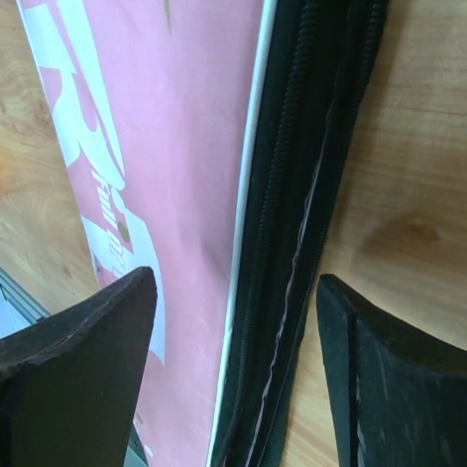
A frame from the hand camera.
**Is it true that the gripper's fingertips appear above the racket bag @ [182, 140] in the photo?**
No.

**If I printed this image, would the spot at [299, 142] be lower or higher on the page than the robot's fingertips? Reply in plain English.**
In the image, the spot at [299, 142] appears higher than the robot's fingertips.

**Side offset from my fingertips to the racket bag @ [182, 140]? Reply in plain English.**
Just about 1.7 centimeters left.

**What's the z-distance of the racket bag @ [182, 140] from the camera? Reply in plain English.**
Depth: 14.2 centimeters.

